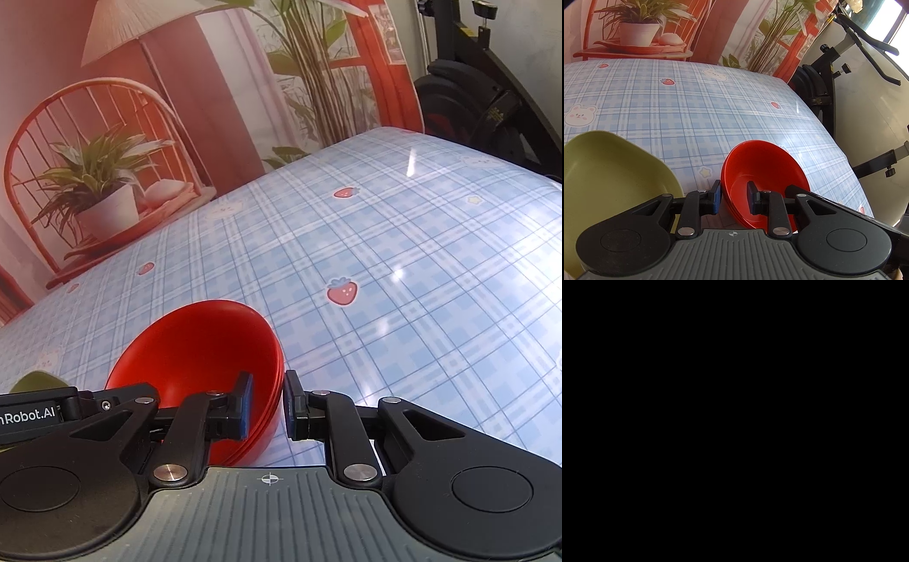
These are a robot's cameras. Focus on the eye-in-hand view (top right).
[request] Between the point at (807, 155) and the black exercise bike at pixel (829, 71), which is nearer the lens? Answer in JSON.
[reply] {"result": "point at (807, 155)"}
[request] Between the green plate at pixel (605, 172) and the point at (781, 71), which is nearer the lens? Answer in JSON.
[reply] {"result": "green plate at pixel (605, 172)"}
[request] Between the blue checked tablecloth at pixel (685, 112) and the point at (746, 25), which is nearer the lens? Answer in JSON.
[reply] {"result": "blue checked tablecloth at pixel (685, 112)"}
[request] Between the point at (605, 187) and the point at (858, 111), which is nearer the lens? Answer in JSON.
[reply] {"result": "point at (605, 187)"}
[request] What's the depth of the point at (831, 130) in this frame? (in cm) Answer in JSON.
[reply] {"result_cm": 68.9}
